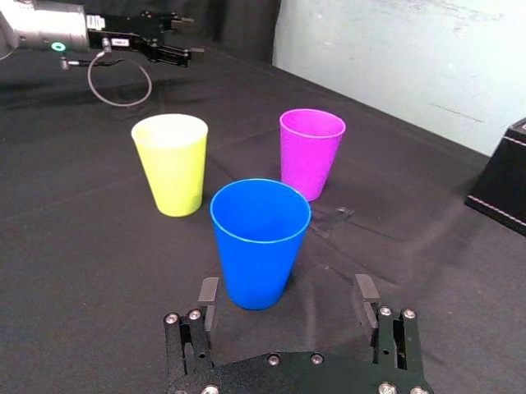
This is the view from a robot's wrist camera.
**Question:** Could you check which is nearer to the camera, the blue cup at (x=260, y=215) or the black tissue box? Tell me briefly.
**Answer:** Should be the blue cup.

**Question:** For my lab report, what is the width of the blue cup at (x=260, y=215)? Tell me briefly.
**Answer:** 0.056 meters wide.

**Question:** Whats the length of the blue cup at (x=260, y=215)
Tell me briefly.
**Answer:** About 0.089 meters, I think.

**Question:** Can you estimate how far the black tissue box at (x=497, y=194) is from the blue cup at (x=260, y=215)? Tell me briefly.
**Answer:** Around 0.261 meters.

**Question:** In this picture, how far from the camera is the purple cup at (x=325, y=129)? Tell me briefly.
**Answer:** About 0.341 meters from the camera.

